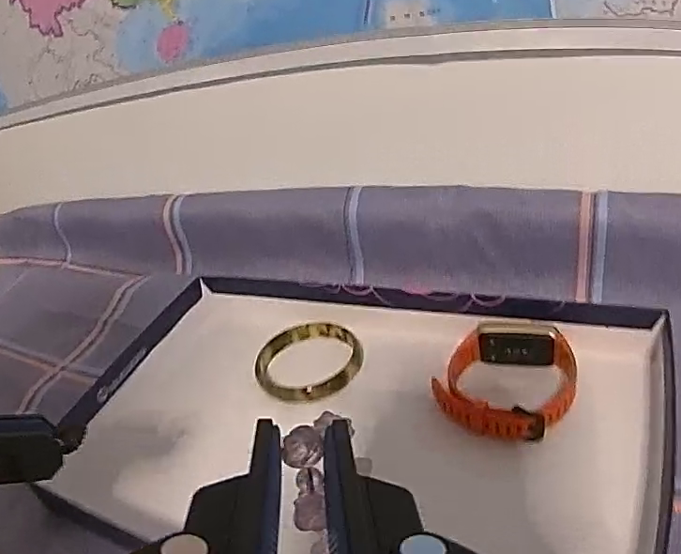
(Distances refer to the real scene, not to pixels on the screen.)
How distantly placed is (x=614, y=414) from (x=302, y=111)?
0.294m

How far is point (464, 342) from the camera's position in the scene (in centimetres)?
29.8

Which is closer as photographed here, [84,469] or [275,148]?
[84,469]

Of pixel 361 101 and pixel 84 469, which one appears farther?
pixel 361 101

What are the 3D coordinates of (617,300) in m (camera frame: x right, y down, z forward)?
(0.186, 0.015, 0.355)

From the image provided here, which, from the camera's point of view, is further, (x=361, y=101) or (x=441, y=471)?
(x=361, y=101)

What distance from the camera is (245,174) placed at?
1.526 ft

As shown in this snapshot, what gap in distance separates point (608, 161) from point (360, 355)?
202mm

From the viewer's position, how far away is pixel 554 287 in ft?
1.224

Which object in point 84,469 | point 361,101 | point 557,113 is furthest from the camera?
point 361,101

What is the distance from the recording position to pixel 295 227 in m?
0.440

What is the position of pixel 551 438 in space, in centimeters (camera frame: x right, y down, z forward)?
(10.1, 7.5, 25.4)

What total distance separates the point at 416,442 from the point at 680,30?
0.914 ft

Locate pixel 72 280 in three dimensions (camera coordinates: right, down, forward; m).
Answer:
(-0.246, 0.002, 0.492)

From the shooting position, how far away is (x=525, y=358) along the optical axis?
29.0 centimetres

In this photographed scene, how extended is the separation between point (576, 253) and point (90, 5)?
0.429 m

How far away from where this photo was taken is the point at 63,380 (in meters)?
0.369

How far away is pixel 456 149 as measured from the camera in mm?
383

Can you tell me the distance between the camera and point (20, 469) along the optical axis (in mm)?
174

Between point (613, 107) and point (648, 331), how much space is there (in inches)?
5.59

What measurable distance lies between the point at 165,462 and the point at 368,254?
0.211 meters

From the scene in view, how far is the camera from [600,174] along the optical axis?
347 millimetres

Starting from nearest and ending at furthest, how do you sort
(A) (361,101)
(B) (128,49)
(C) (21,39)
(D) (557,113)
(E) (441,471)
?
1. (E) (441,471)
2. (D) (557,113)
3. (A) (361,101)
4. (B) (128,49)
5. (C) (21,39)
